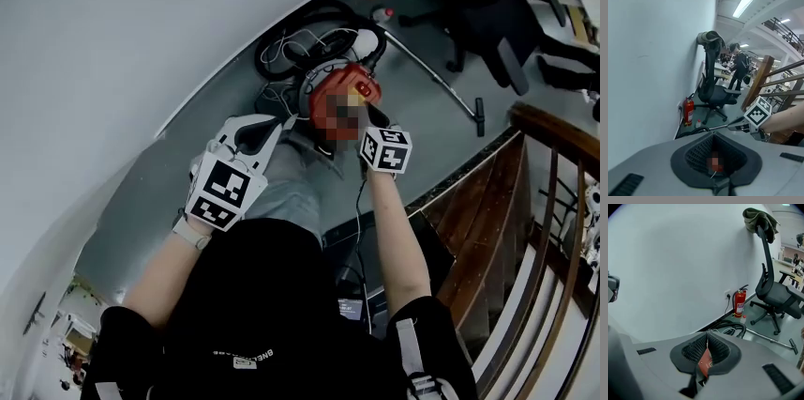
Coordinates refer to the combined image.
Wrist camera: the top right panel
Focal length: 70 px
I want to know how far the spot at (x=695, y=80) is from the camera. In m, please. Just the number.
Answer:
1.52
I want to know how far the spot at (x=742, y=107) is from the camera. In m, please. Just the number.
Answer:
1.76
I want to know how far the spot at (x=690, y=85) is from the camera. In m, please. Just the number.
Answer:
1.20
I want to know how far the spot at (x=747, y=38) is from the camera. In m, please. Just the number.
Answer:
2.99
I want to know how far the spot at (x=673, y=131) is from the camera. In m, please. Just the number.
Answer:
0.76
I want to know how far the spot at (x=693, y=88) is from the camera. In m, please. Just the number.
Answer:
1.49
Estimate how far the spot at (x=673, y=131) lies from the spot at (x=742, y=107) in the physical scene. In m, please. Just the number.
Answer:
1.64
